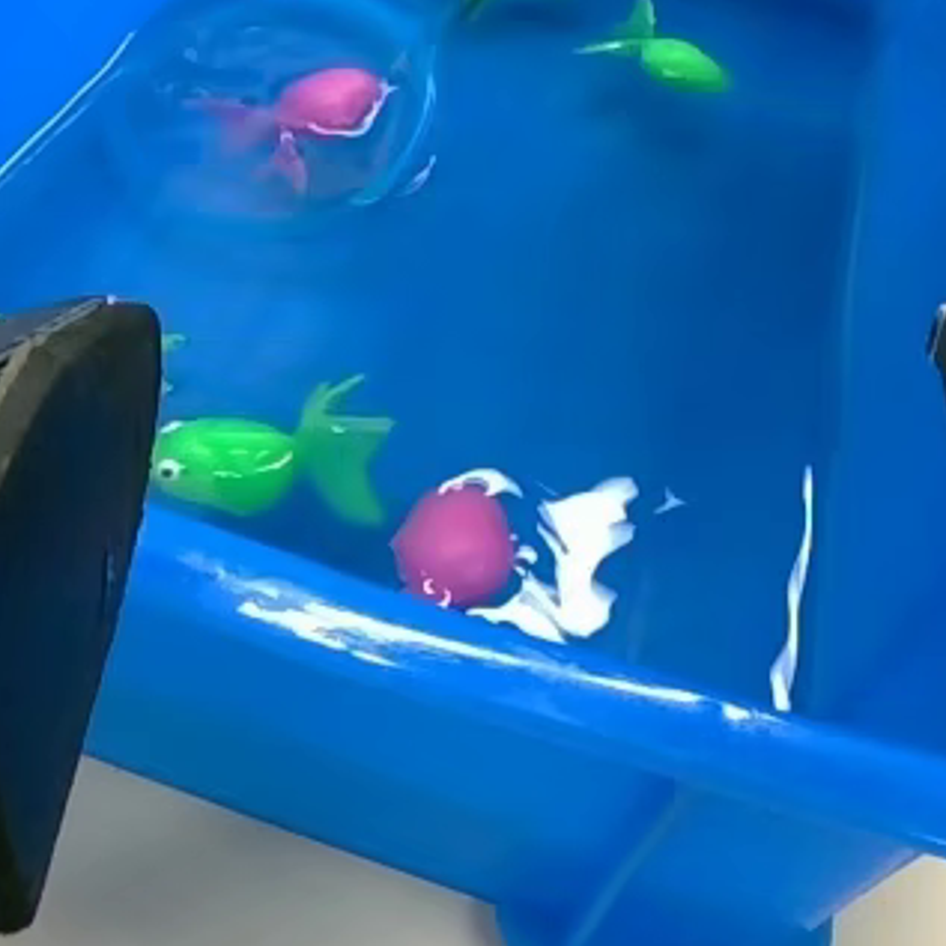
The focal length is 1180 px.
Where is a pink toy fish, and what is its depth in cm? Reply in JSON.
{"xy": [455, 550], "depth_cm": 19.1}
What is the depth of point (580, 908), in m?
0.164
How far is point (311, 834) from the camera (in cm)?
17.4
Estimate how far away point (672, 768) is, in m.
0.115
